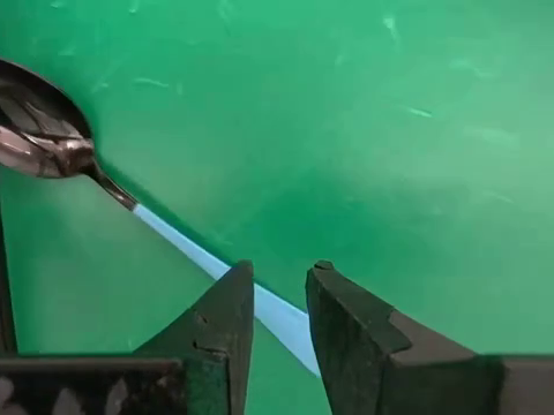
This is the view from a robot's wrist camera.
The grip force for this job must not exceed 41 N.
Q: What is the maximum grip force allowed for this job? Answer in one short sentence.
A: The maximum grip force allowed is 41 N.
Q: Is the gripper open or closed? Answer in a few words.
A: It is open.
Q: Depth comparison between the surface at (x=349, y=323) and the surface at (x=358, y=85): which is farther?
A: the surface at (x=358, y=85)
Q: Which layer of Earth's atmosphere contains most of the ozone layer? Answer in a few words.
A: The stratosphere
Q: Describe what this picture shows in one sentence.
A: A spoon with a dark metal bowl and a light blue handle lies on a shiny green surface, with two black gripper jaws at the bottom of the view.
Q: What is the direct line distance between the surface at (x=358, y=85) and the spoon located at (x=46, y=127)? Roughly is fine.
A: 13 centimetres
Q: Tell me how far into the scene the spoon located at (x=46, y=127) sits, measured from the camera. Roughly is fine.
A: 15 centimetres
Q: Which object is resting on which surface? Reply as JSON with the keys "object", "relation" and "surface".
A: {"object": "spoon", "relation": "on", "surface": "green surface"}
